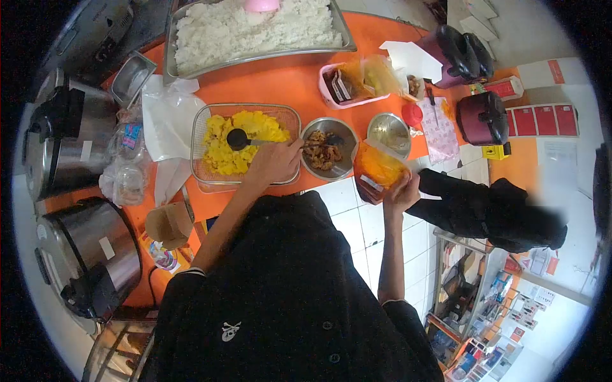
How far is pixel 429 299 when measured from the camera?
2.024 m

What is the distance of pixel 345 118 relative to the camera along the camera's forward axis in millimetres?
595

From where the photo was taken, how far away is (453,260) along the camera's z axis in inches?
69.50

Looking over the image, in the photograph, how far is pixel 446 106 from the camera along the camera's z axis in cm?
70.2

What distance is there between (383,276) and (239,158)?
485mm

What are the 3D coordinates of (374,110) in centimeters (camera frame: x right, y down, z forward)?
(22.2, -28.0, 60.5)

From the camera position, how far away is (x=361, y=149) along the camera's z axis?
1.206ft

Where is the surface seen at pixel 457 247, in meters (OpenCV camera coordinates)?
(1.721, 0.646, 1.729)

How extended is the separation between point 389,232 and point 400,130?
1.230ft

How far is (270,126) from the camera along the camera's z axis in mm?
512

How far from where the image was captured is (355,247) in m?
1.663

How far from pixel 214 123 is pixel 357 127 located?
43.7cm

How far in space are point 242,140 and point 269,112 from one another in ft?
0.354

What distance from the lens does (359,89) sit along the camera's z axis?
493mm

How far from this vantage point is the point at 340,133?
569 millimetres

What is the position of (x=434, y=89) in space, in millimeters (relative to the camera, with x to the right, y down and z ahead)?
(555, -460, 653)

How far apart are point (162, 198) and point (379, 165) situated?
0.600m
